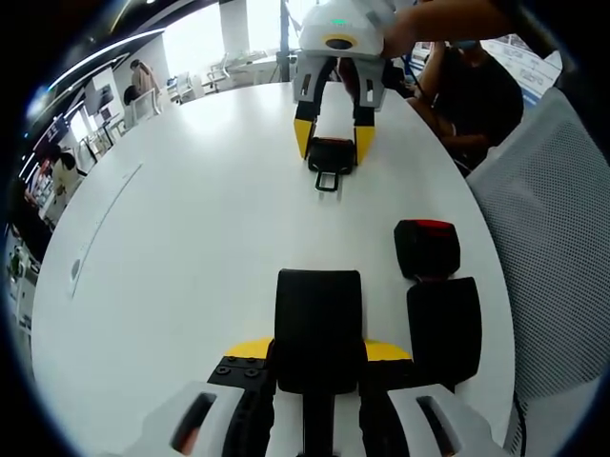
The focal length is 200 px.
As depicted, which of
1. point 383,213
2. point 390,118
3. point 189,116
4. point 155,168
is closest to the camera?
point 383,213

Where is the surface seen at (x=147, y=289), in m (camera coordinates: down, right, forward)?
(0.045, -0.156, 0.137)

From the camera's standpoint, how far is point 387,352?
0.082 meters

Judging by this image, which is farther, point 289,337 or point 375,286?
point 375,286

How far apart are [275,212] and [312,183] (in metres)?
0.051

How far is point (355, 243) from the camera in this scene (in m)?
0.162

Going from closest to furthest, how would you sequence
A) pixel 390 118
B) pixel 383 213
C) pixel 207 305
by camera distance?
pixel 207 305, pixel 383 213, pixel 390 118

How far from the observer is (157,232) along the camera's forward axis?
0.562ft

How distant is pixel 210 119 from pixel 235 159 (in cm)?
22.5

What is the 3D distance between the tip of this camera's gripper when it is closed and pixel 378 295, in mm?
53

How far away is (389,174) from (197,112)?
1.634ft

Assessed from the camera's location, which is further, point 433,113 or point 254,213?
point 433,113

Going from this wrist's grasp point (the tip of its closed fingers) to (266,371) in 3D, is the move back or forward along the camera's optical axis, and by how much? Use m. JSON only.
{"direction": "back", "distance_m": 0.046}

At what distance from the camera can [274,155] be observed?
0.230m

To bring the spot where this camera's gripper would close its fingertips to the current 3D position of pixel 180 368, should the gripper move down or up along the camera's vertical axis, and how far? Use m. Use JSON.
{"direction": "down", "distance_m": 0.038}

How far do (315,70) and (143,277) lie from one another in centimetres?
27.6

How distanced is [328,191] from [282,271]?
0.110 meters

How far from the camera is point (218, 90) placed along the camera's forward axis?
7.747 feet

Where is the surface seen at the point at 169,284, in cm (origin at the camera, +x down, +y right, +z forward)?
(3.7, -12.7, 14.1)

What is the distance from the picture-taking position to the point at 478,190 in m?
0.198

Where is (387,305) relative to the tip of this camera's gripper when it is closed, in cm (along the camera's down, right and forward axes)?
(-1.2, 5.0, 1.9)

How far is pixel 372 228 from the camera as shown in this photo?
0.557 ft

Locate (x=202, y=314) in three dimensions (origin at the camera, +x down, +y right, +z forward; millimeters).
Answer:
(56, -85, 130)

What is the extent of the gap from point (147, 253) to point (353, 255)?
0.206m

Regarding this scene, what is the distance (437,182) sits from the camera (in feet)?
0.673

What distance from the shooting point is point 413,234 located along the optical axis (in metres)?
0.131
